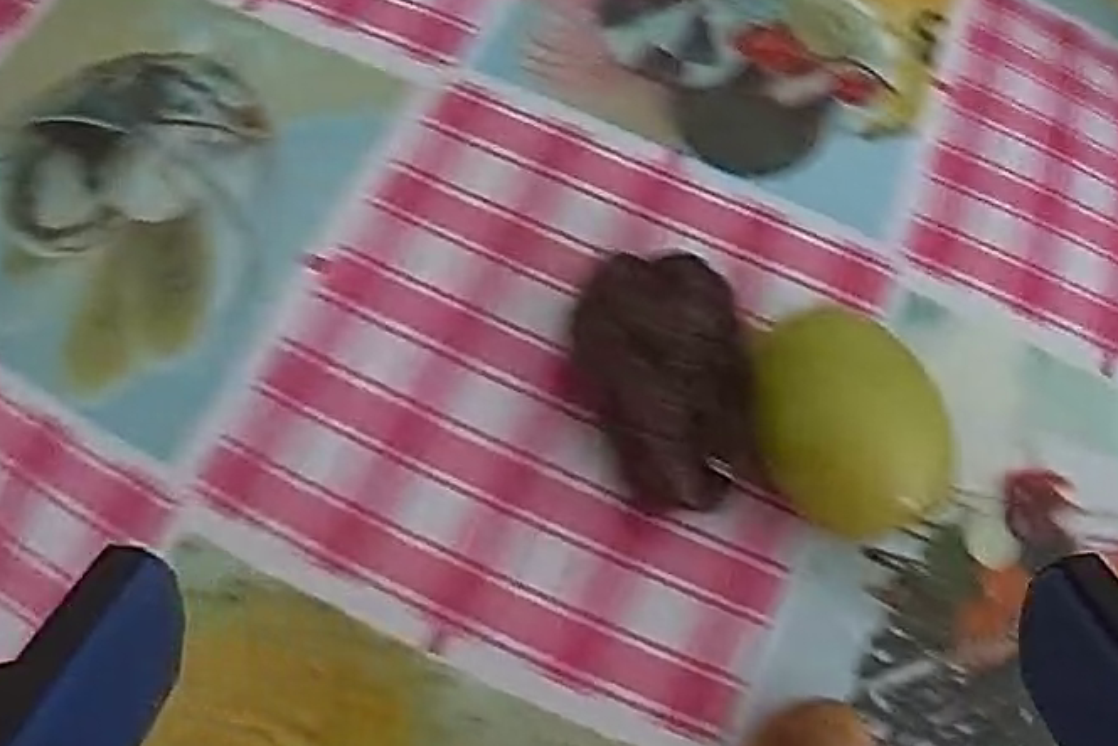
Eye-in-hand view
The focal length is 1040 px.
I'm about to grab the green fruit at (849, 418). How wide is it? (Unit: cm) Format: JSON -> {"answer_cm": 3.7}
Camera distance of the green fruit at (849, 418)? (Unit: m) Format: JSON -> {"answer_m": 0.192}
